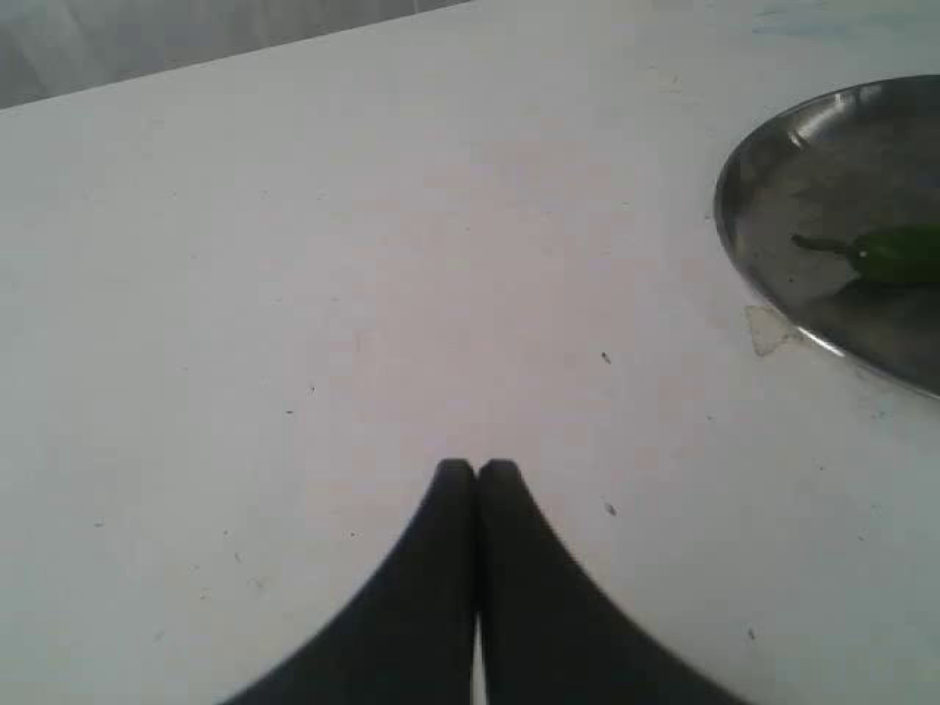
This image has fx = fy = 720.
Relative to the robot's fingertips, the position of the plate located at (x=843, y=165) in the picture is higher.
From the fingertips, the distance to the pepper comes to 25.9 centimeters.
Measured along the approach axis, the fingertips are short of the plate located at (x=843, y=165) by 28.1 centimeters.
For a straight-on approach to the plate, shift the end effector 19.2 centimeters to the right and 1.5 centimeters up.
